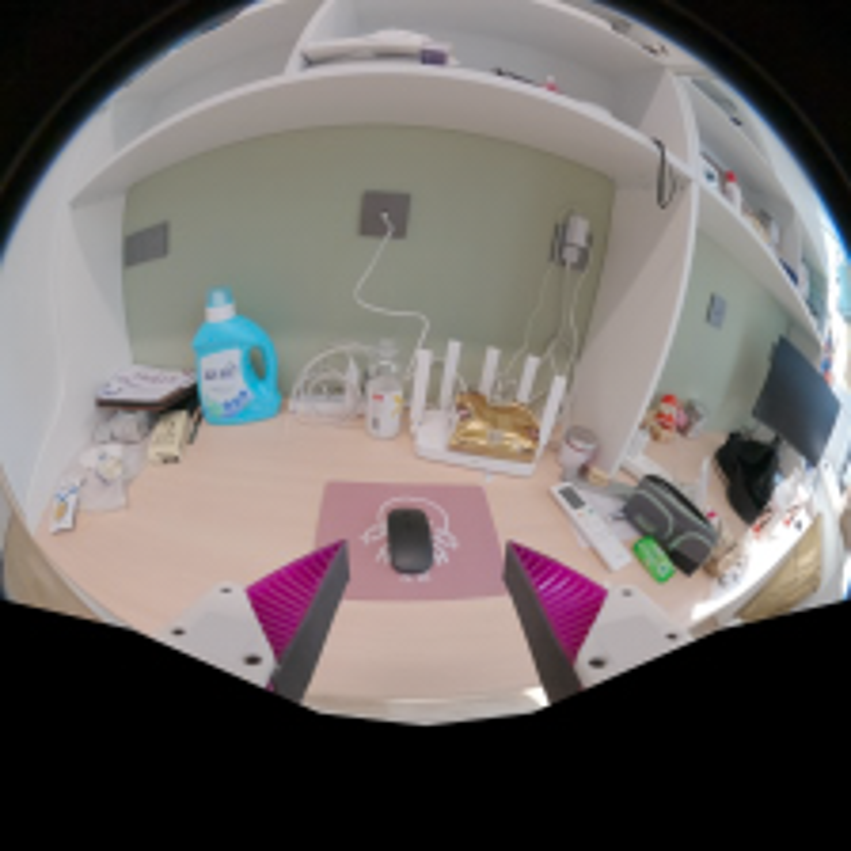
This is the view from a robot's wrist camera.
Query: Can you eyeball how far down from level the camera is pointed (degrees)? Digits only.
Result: 34
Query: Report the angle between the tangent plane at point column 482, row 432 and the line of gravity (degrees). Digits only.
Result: 40
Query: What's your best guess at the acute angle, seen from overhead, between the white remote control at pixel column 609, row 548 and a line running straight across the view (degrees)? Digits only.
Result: 68
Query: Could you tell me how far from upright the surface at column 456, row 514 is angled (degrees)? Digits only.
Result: 89
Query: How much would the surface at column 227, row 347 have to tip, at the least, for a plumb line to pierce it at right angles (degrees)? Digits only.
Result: 85
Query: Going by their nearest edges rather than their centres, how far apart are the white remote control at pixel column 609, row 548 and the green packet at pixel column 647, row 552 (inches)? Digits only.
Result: 0.9
